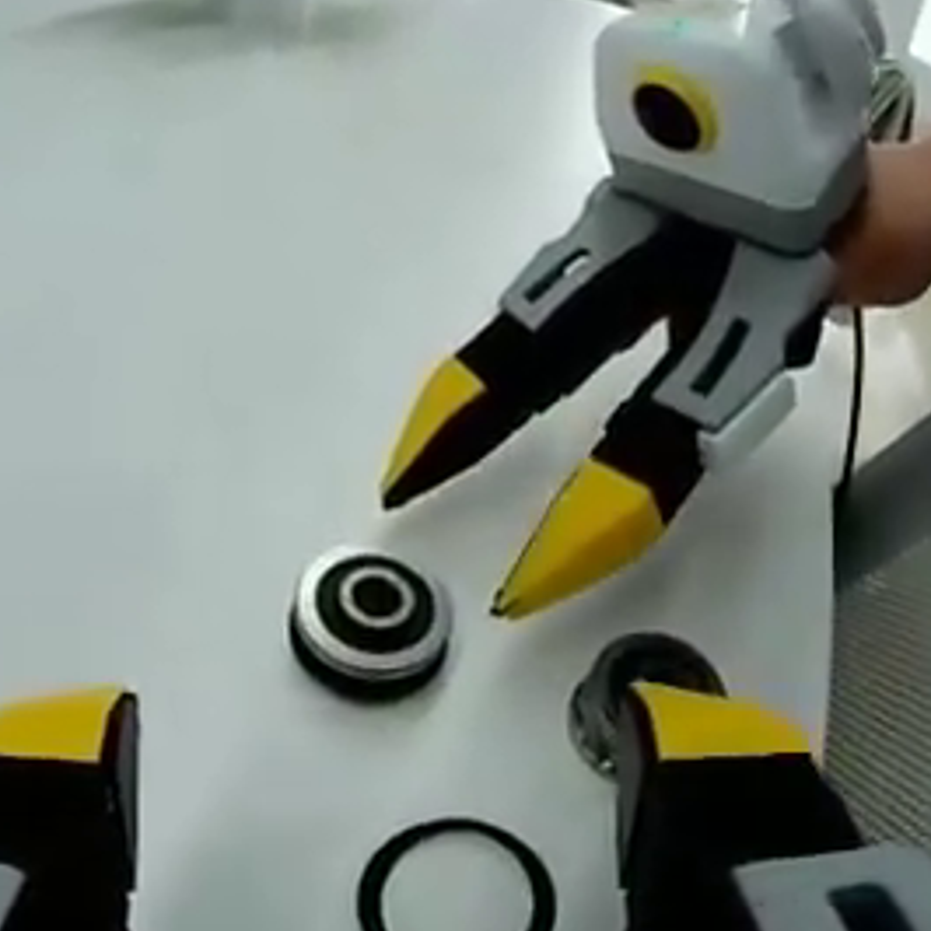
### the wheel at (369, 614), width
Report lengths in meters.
Somewhere near 0.040 m.

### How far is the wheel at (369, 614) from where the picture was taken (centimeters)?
Looks like 18.1 cm.

